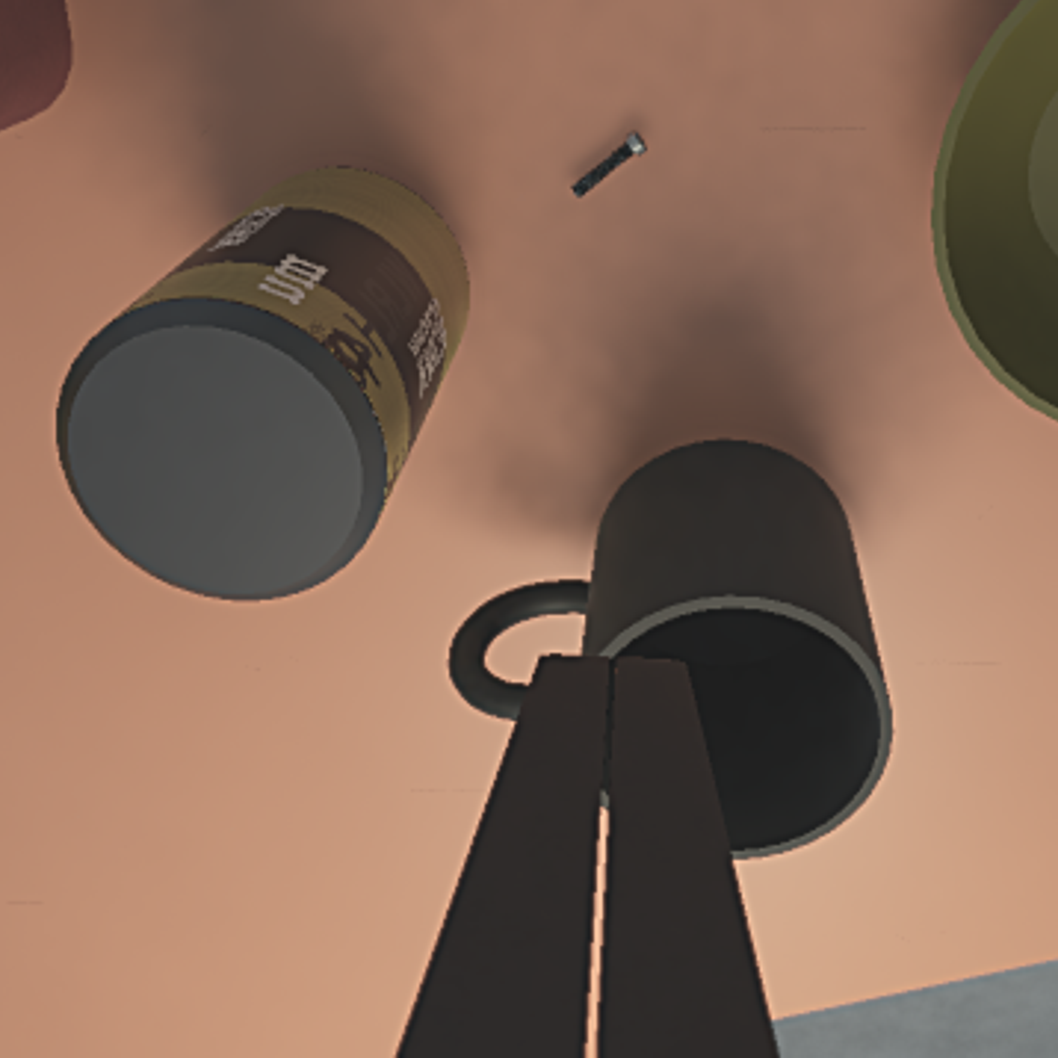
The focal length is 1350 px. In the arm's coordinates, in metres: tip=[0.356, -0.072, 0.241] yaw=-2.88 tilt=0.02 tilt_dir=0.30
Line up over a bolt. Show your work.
Bolt: pixel (610, 164)
Going straight down, the gripper lands at: (660, 164)
Error right in the picture ~ -0.013 m
Error up in the picture ~ 0.000 m
Picture right, in the arm's axes = (cos(yaw), sin(yaw)) = (cos(-2.88), sin(-2.88)) = (-0.966, -0.259)
Picture up, in the arm's axes = (-sin(yaw), cos(yaw)) = (0.259, -0.966)
Move = error right * picture right + error up * picture up = -0.013 * (-0.966, -0.259) + 0.000 * (0.259, -0.966) = (0.013, 0.003) m
Target = tip + move = (0.356, -0.072) + (0.013, 0.003) = (0.369, -0.069) m
Distance to move = sqrt(0.013**2 + 0.003**2) = 0.013 m
Lined up before the move (within 0.02 m)? 0.013 < 0.02, so yes
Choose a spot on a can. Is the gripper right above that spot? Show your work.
Can: pixel (267, 388)
Going straight down, the gripper lands at: (660, 164)
Error right in the picture ~ -0.072 m
Error up in the picture ~ -0.021 m
Picture right, in the arm's axes = (cos(yaw), sin(yaw)) = (cos(-2.88), sin(-2.88)) = (-0.966, -0.259)
Picture up, in the arm's axes = (-sin(yaw), cos(yaw)) = (0.259, -0.966)
Move = error right * picture right + error up * picture up = -0.072 * (-0.966, -0.259) + (-0.021) * (0.259, -0.966) = (0.064, 0.039) m
Target = tip + move = (0.356, -0.072) + (0.064, 0.039) = (0.420, -0.033) m
Distance to move = sqrt(0.064**2 + 0.039**2) = 0.075 m
Lined up (within 0.02 m)? 0.075 >= 0.02, so no
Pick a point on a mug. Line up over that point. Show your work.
Mug: pixel (746, 666)
Going straight down, the gripper lands at: (660, 164)
Error right in the picture ~ 0.036 m
Error up in the picture ~ -0.151 m
Picture right, in the arm's axes = (cos(yaw), sin(yaw)) = (cos(-2.88), sin(-2.88)) = (-0.966, -0.259)
Picture up, in the arm's axes = (-sin(yaw), cos(yaw)) = (0.259, -0.966)
Move = error right * picture right + error up * picture up = 0.036 * (-0.966, -0.259) + (-0.151) * (0.259, -0.966) = (-0.074, 0.137) m
Target = tip + move = (0.356, -0.072) + (-0.074, 0.137) = (0.282, 0.065) m
Distance to move = sqrt((-0.074)**2 + 0.137**2) = 0.156 m
Lined up before the move (within 0.02 m)? 0.156 >= 0.02, so no
